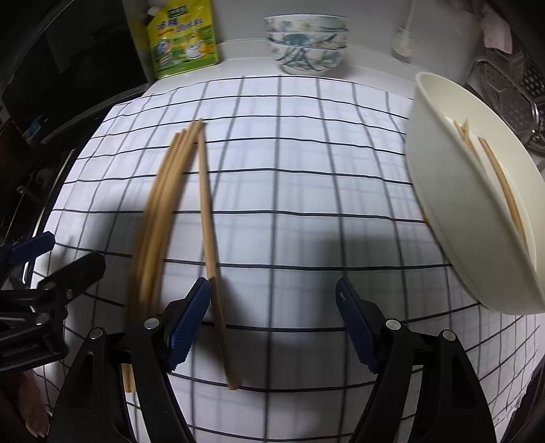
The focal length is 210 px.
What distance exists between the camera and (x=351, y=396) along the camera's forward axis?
9.5 centimetres

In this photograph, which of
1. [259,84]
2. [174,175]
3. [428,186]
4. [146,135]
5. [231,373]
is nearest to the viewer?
[231,373]

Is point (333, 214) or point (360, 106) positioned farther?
point (360, 106)

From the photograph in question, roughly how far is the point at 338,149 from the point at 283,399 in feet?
0.665

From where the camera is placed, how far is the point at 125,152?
0.184 metres

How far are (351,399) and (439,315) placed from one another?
9.2cm

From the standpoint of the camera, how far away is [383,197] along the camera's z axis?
0.156m

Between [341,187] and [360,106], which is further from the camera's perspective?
[360,106]

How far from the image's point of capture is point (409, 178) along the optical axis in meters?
0.165

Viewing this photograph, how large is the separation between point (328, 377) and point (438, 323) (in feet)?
0.311

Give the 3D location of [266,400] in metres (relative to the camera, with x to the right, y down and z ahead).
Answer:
(-0.004, 0.102, 0.096)

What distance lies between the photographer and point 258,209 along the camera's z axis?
151 mm

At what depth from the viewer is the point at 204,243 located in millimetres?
138

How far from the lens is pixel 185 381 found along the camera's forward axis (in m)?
0.100

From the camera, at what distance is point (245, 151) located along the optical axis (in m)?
0.175

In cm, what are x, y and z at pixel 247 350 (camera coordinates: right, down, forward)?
(-1.5, 7.1, 11.1)

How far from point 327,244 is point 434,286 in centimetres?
9.7
